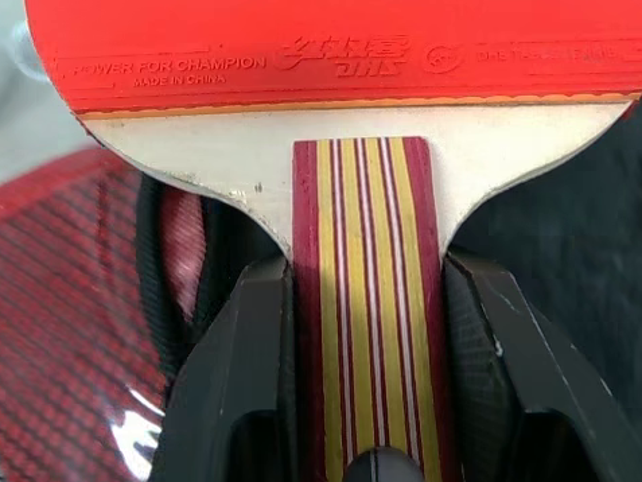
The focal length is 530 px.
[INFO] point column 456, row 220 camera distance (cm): 9.0
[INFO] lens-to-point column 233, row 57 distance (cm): 10.3
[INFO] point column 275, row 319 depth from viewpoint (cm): 7.1
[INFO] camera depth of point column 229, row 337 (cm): 6.9
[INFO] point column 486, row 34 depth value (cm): 10.4
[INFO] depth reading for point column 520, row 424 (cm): 6.2
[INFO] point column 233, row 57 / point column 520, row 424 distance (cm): 8.1
